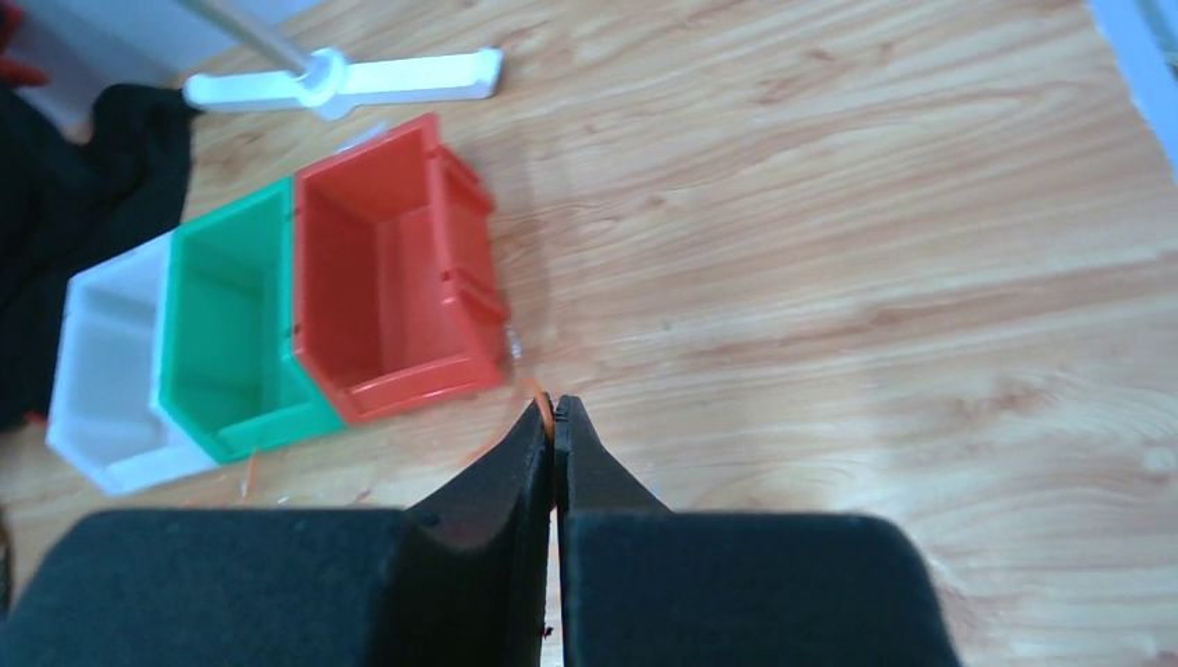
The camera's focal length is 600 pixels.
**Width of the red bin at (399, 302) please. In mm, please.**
131 mm.

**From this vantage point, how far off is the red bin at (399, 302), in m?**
0.456 m.

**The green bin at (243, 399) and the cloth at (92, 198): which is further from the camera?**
The cloth.

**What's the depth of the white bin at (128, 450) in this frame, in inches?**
19.2 in.

